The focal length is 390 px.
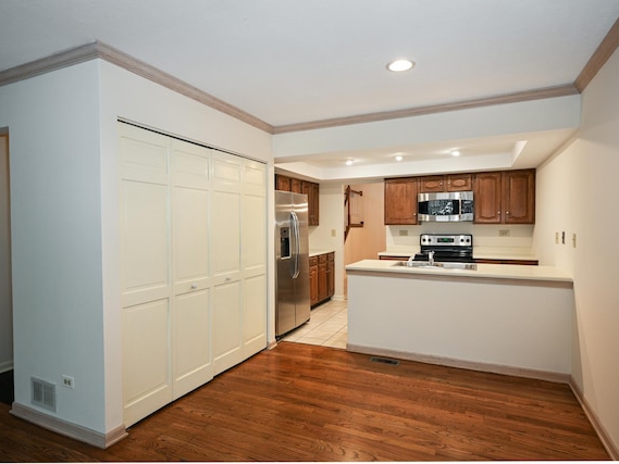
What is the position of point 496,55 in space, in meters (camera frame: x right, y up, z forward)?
(1.19, 1.12, 2.52)

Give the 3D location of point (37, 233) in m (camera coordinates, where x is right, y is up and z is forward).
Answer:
(-1.83, -0.01, 2.60)

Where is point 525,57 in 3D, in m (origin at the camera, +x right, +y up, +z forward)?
(1.39, 1.12, 2.54)

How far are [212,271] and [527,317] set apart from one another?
282cm

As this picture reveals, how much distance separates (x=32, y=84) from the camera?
2.57 m

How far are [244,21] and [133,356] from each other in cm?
219

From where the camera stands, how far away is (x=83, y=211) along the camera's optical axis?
7.83ft

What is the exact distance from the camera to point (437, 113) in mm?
3540

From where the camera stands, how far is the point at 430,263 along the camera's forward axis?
14.4ft

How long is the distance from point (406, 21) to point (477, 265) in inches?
116

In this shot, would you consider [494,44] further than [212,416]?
No

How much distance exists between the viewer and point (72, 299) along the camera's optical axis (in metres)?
2.46

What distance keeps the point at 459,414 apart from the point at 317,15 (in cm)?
275

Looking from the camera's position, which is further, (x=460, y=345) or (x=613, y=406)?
(x=460, y=345)

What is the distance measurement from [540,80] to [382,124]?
1300 mm

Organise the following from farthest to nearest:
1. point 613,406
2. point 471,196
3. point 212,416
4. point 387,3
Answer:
point 471,196
point 212,416
point 613,406
point 387,3

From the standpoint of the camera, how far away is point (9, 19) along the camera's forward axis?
1976mm

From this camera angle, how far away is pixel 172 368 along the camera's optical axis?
2.95 meters

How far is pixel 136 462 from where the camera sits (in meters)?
2.20

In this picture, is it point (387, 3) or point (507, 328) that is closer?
point (387, 3)

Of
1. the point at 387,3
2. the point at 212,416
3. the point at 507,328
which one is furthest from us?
the point at 507,328

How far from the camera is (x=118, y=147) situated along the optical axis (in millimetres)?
2453

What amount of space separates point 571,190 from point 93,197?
3.66 meters
